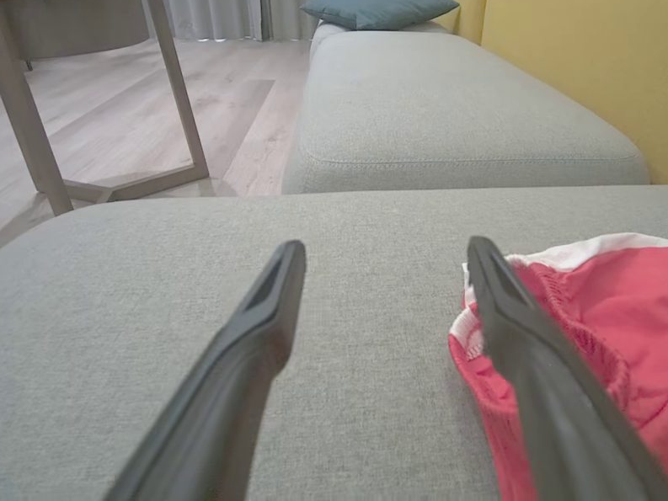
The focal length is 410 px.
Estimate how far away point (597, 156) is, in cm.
60.6
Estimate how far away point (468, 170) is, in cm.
57.8
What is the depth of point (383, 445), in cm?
18.7
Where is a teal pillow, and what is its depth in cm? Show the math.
Pixel: (386, 5)
Edges: (301, 6), (457, 6)
Span in pixels = 457 - 301 = 156 px
Real span ~ 64.1 cm
Distance from the camera = focal length * real span / span in pixels = 410 * 64.1 / 156 = 168.5 cm
